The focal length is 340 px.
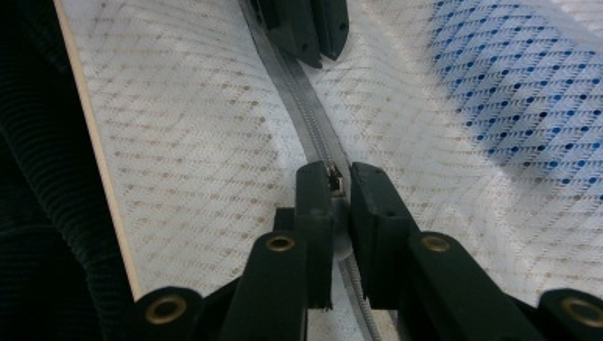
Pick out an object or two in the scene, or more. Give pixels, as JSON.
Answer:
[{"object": "zipper slider", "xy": [335, 176]}]

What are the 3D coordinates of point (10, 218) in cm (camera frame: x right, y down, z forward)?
(-12.4, 2.1, 14.5)

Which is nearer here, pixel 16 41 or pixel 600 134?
pixel 600 134

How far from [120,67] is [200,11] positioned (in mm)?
42

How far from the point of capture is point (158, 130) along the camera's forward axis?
0.103 meters

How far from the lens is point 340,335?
0.313 ft

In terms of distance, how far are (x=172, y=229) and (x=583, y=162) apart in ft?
0.449

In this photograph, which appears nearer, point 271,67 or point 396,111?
point 271,67

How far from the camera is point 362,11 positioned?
143 millimetres

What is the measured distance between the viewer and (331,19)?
12.3 centimetres

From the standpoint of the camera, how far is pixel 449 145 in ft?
0.434

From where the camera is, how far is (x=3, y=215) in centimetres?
14.5

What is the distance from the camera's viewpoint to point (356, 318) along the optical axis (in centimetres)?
9.6

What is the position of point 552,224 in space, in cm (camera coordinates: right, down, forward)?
(9.1, 2.0, 12.0)

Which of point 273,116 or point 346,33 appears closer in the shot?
point 273,116

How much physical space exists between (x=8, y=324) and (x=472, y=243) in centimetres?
18.8

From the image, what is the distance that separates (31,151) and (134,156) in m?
0.061

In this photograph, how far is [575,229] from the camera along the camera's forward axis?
118 millimetres
